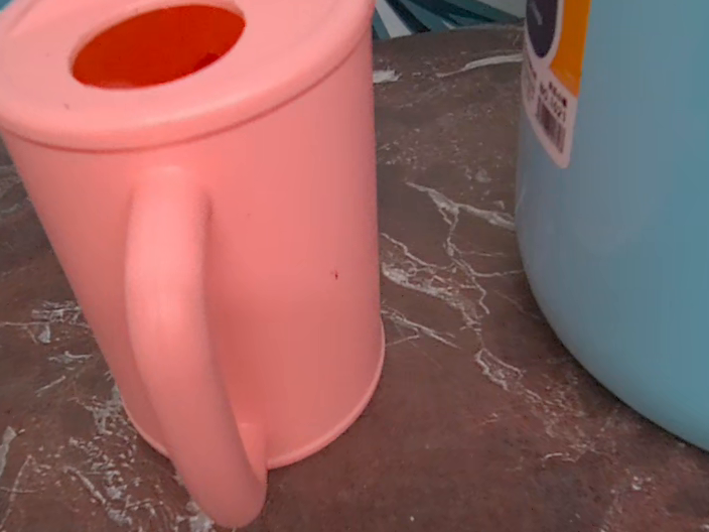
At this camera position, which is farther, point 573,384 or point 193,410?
point 573,384

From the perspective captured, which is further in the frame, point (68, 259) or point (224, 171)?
point (68, 259)

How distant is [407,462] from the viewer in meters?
0.208

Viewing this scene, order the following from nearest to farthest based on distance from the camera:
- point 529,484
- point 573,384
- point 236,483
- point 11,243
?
1. point 236,483
2. point 529,484
3. point 573,384
4. point 11,243

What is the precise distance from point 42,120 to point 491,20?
1.149ft

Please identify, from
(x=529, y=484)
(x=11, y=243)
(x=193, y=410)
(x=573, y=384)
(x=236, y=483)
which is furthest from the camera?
(x=11, y=243)

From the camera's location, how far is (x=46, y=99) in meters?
0.136

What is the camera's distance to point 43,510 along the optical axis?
19.8 cm

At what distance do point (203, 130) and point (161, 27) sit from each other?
0.050 m

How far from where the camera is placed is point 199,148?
133 mm

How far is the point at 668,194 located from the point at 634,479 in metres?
0.086

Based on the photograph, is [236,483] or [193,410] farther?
[236,483]

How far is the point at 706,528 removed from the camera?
19.1 cm

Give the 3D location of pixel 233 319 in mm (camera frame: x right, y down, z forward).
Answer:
(-30, 13, 159)

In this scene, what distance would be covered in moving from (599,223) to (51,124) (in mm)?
129

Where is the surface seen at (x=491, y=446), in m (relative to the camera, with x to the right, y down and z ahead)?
(0.040, 0.053, 0.211)

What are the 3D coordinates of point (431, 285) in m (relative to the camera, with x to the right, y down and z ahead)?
(0.026, 0.008, 0.261)

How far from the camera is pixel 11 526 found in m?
0.194

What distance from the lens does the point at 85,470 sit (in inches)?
8.22

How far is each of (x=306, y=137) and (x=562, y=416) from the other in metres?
0.124

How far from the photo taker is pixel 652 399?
0.196 meters

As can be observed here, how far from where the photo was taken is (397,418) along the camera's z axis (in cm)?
21.9
